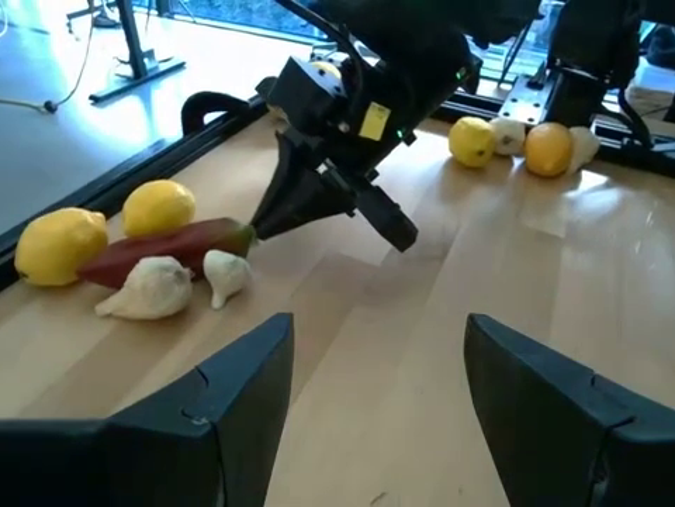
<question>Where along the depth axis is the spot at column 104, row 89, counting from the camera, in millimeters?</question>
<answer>Estimated at 2692 millimeters.</answer>
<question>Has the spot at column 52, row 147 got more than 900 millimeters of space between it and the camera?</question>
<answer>Yes</answer>
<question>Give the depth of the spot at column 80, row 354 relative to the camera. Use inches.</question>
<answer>Depth: 11.8 inches.</answer>
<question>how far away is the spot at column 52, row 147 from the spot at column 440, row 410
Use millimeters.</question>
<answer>Approximately 2466 millimeters.</answer>
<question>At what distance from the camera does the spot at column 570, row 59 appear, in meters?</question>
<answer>That's 0.508 meters.</answer>
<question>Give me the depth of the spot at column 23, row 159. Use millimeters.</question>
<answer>Estimated at 2091 millimeters.</answer>
